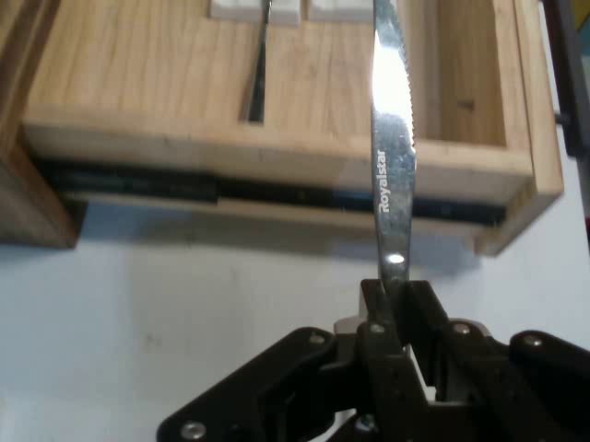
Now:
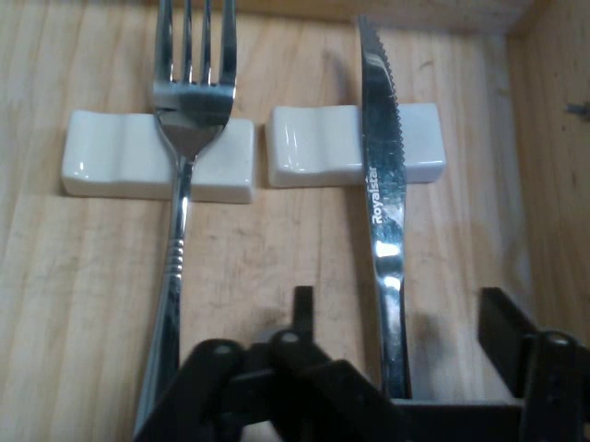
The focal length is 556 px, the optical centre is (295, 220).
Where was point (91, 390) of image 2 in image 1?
[223, 94]
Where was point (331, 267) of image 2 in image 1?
[337, 55]
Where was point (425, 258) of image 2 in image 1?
hidden
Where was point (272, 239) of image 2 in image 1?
[308, 42]
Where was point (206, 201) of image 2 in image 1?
[276, 24]
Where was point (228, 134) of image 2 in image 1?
out of view
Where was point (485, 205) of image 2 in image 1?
[418, 33]
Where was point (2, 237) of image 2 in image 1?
[180, 32]
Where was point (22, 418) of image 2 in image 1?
[192, 101]
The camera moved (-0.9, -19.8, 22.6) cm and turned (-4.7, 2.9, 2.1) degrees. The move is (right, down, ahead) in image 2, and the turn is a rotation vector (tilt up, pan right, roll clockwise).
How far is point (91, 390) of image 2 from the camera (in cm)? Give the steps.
Same point in image 1: (223, 94)
Lens distortion: small
With the camera's turn undone = (223, 94) rotated by (4.7, -2.9, -2.1) degrees = (187, 47)
Disparity in y = 47 - 390 = -343 px
Pixels from centre = 47 - 220 = -173 px
Depth = (focal length × move down - pixels from centre × move ahead) / disparity = (556 × (-19.8) - (-173) × 22.6) / (-343) = (-11008.8 - (-3909.8)) / (-343) = -7099 / (-343) = 20.7 cm
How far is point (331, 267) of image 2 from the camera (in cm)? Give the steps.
Same point in image 1: (337, 55)
Lens distortion: small
With the camera's turn undone = (337, 55) rotated by (4.7, -2.9, -2.1) degrees = (302, 4)
Disparity in y = 4 - 267 = -263 px
Pixels from centre = 4 - 220 = -216 px
Depth = (focal length × move down - pixels from centre × move ahead) / disparity = (556 × (-19.8) - (-216) × 22.6) / (-263) = (-11008.8 - (-4881.6)) / (-263) = -6127.2 / (-263) = 23.3 cm
